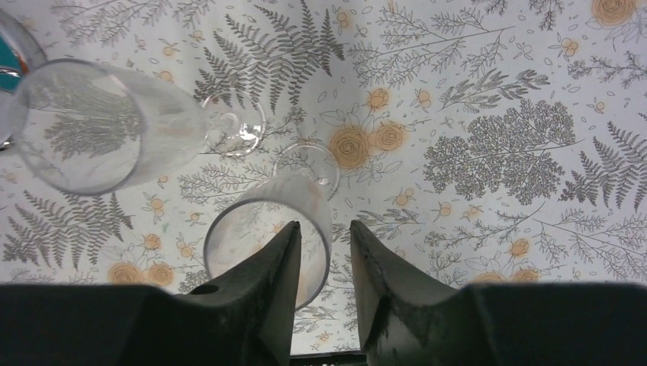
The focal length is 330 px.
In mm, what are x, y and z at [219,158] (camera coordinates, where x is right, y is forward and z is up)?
(-110, 340, 29)

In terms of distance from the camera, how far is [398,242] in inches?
13.93

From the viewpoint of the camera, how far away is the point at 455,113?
0.33 meters

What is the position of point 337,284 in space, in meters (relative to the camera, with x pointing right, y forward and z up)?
(0.012, 0.365, -0.108)

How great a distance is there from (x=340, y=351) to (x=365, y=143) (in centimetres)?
24.2

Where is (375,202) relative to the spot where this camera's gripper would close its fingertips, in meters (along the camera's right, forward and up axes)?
(0.052, 0.196, 0.002)

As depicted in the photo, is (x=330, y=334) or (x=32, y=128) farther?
(x=330, y=334)

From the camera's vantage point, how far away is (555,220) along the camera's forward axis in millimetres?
346

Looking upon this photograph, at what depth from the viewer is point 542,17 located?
307 millimetres

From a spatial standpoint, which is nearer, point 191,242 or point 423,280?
point 423,280

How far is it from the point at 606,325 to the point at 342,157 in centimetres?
30.9

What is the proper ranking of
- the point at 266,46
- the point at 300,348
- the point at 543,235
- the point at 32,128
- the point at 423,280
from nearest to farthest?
the point at 423,280
the point at 32,128
the point at 266,46
the point at 543,235
the point at 300,348

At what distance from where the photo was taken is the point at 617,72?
31.6 cm

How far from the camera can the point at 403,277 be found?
84mm

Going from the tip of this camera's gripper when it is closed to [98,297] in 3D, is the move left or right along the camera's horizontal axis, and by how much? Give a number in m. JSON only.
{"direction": "left", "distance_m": 0.023}

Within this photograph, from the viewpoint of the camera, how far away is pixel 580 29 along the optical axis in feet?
1.01

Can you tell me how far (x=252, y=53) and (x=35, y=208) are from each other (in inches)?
11.42

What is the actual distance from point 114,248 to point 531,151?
17.90 inches

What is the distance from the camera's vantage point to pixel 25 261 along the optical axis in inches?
14.42

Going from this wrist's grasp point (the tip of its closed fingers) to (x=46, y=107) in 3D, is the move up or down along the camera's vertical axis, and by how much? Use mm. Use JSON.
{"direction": "up", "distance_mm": 49}

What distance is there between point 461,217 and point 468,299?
1.116ft

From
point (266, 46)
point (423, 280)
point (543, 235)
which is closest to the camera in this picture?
point (423, 280)

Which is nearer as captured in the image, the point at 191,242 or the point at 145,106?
the point at 145,106

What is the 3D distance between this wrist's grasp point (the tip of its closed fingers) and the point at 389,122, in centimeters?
20.8

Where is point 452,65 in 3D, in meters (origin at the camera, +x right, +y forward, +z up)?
(0.122, 0.318, 0.117)

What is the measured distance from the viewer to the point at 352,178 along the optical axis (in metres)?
0.34

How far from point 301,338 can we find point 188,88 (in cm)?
29.9
